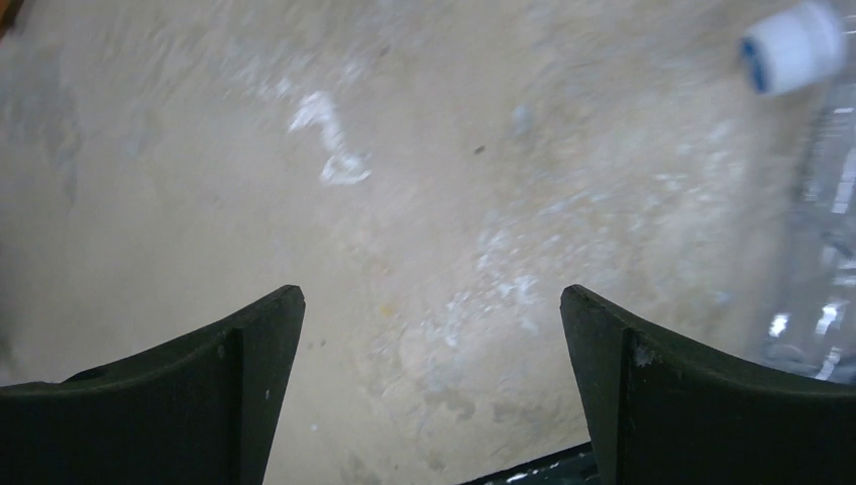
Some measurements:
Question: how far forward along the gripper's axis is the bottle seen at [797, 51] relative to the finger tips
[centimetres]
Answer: Roughly 7.2 centimetres ahead of the tips.

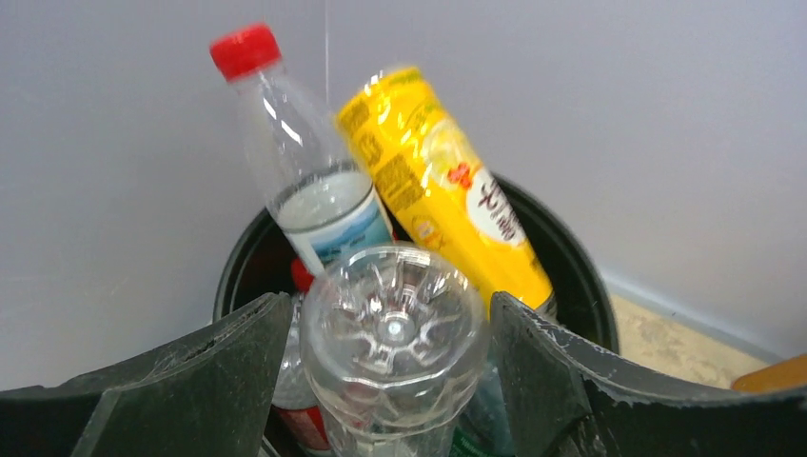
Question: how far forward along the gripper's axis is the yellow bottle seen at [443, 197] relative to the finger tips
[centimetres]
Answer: Roughly 9.1 centimetres ahead of the tips.

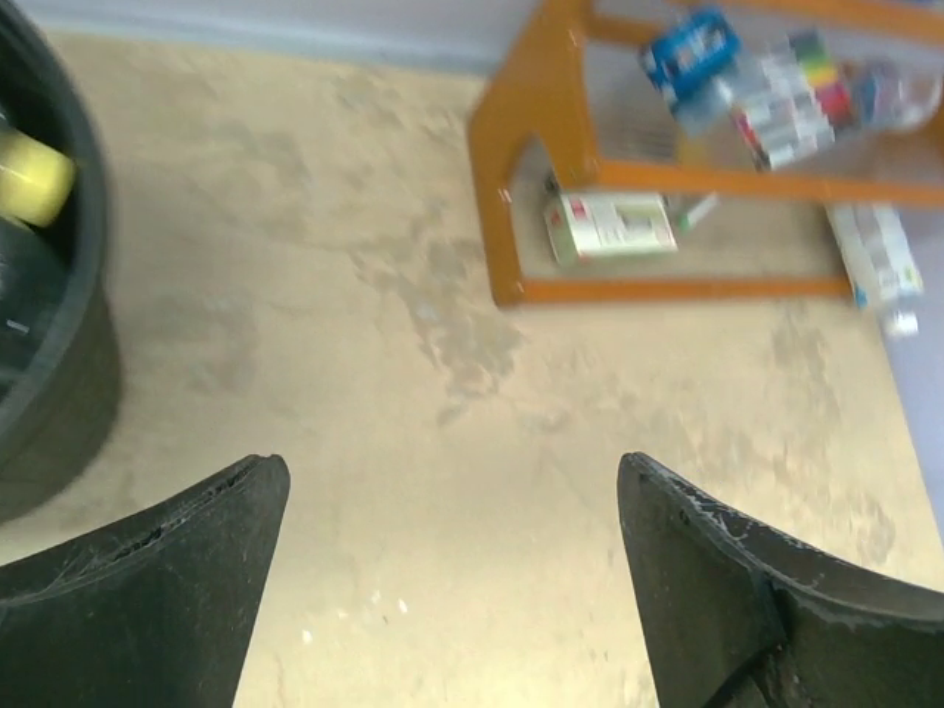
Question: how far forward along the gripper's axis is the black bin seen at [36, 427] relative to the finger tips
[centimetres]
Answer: Roughly 3.9 centimetres ahead of the tips.

